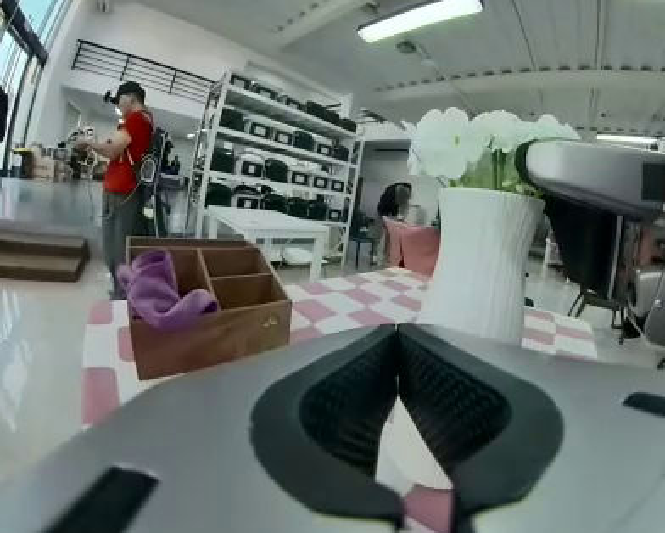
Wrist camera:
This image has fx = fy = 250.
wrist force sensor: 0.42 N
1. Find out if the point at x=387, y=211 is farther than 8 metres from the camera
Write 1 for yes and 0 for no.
0
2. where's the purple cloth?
it's draped over the edge of the brown divided box on the table.
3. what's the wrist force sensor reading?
0.42 N
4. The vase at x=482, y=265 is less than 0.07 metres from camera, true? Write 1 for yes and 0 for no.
0
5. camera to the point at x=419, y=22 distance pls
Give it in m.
~1.33 metres
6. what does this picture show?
a gripper over a checkered table with a white vase of flowers and a brown box with a purple cloth, in a big room with shelves and a person in a red shirt in the background.
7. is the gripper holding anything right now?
doesn't look like it
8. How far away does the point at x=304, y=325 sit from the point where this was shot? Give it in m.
~0.44 metres
